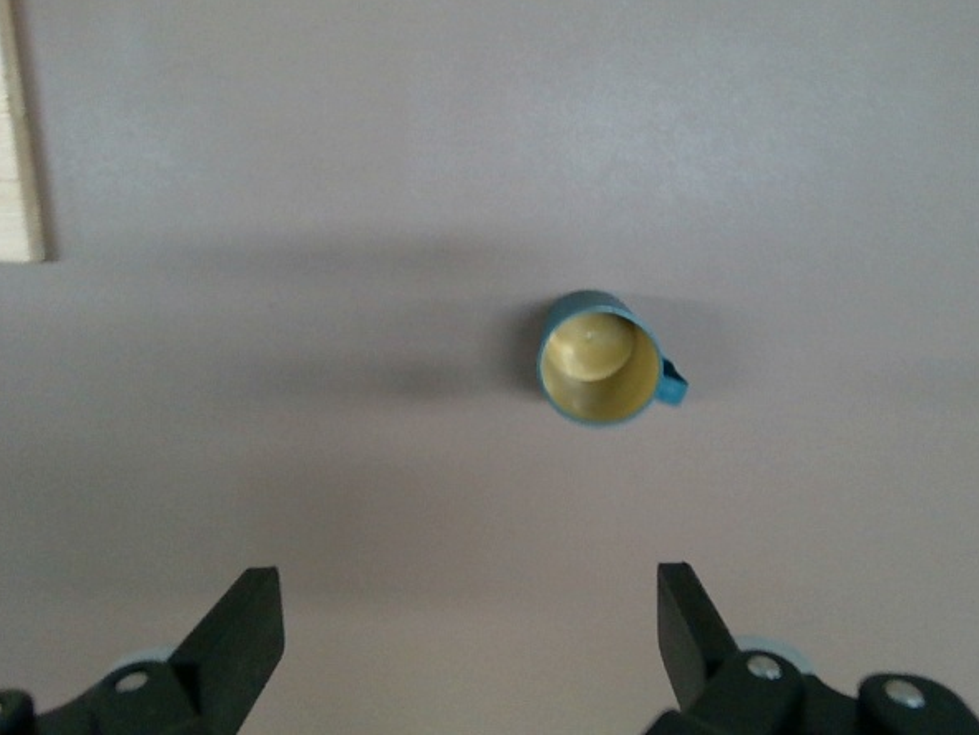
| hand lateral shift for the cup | 3.4 inches to the right |
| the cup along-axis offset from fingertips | 13.7 inches |
